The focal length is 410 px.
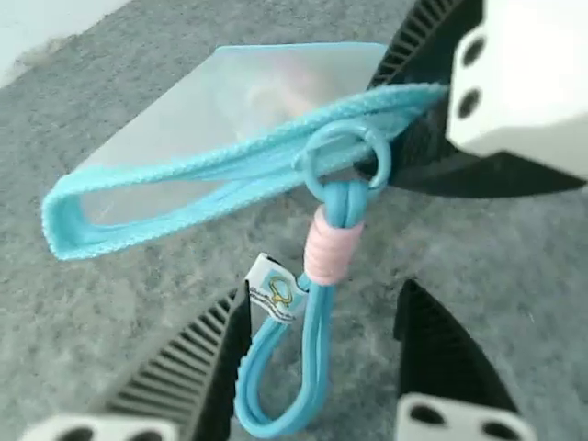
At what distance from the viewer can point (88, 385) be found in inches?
7.99

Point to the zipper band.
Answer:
(184, 175)

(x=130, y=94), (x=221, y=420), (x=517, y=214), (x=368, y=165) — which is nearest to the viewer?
(x=221, y=420)

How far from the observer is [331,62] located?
24.5 cm

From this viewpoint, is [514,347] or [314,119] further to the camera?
[514,347]

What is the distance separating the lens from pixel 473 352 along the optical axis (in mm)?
93

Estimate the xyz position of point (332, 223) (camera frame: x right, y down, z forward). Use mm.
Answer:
(11, 0, 118)

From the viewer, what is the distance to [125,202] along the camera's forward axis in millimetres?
243

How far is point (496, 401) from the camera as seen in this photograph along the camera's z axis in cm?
7.9

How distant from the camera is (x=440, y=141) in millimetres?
95

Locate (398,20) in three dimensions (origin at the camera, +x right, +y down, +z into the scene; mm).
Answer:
(63, -121, 249)

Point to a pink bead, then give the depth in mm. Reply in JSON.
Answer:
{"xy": [329, 253], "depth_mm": 124}

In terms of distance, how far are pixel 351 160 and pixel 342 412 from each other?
0.347 ft

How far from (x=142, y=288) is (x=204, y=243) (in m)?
0.040

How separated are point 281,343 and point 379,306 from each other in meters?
0.047

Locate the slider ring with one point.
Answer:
(344,152)

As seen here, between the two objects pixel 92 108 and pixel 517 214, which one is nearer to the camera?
pixel 517 214

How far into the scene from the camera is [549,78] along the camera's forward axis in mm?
60

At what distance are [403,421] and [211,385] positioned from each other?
1.50 inches

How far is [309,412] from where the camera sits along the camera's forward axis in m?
0.159
